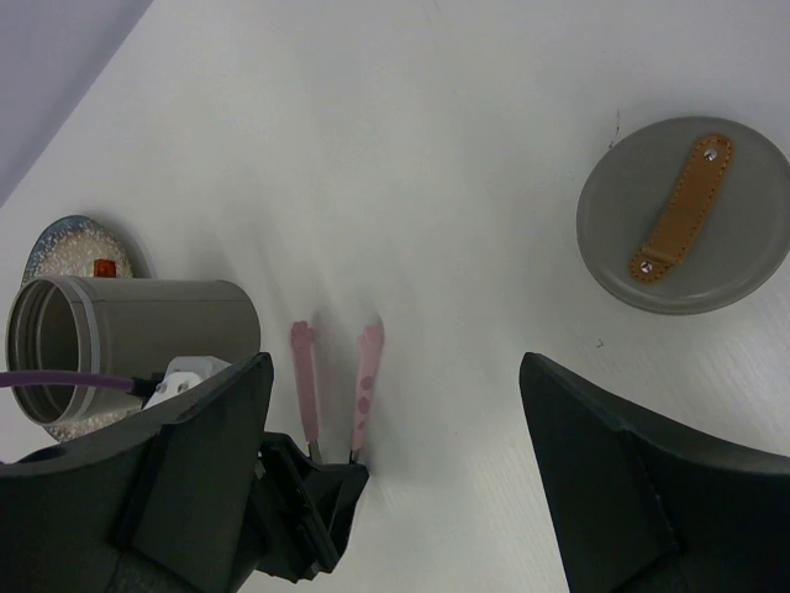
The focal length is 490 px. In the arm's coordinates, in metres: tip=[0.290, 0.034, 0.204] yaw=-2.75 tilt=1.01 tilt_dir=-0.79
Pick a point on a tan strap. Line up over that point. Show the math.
Tan strap: pixel (675, 231)
Where the gripper would land: (549, 338)
Error right in the picture ~ 0.074 m
Error up in the picture ~ 0.058 m
Picture right, in the arm's axes = (cos(yaw), sin(yaw)) = (cos(-2.75), sin(-2.75)) = (-0.924, -0.382)
Picture up, in the arm's axes = (-sin(yaw), cos(yaw)) = (0.382, -0.924)
Move = error right * picture right + error up * picture up = 0.074 * (-0.924, -0.382) + 0.058 * (0.382, -0.924) = (-0.046, -0.082) m
New position = tip + move = (0.290, 0.034) + (-0.046, -0.082) = (0.244, -0.048) m
Distance to move = sqrt((-0.046)**2 + (-0.082)**2) = 0.094 m
Already lined up (within 0.02 m)? 0.094 >= 0.02, so no
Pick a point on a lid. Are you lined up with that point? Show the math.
Lid: pixel (742, 243)
Where the gripper would land: (549, 338)
Error right in the picture ~ 0.103 m
Error up in the picture ~ 0.051 m
Picture right, in the arm's axes = (cos(yaw), sin(yaw)) = (cos(-2.75), sin(-2.75)) = (-0.924, -0.382)
Picture up, in the arm's axes = (-sin(yaw), cos(yaw)) = (0.382, -0.924)
Move = error right * picture right + error up * picture up = 0.103 * (-0.924, -0.382) + 0.051 * (0.382, -0.924) = (-0.076, -0.086) m
New position = tip + move = (0.290, 0.034) + (-0.076, -0.086) = (0.214, -0.052) m
Distance to move = sqrt((-0.076)**2 + (-0.086)**2) = 0.115 m
Lined up (within 0.02 m)? 0.115 >= 0.02, so no
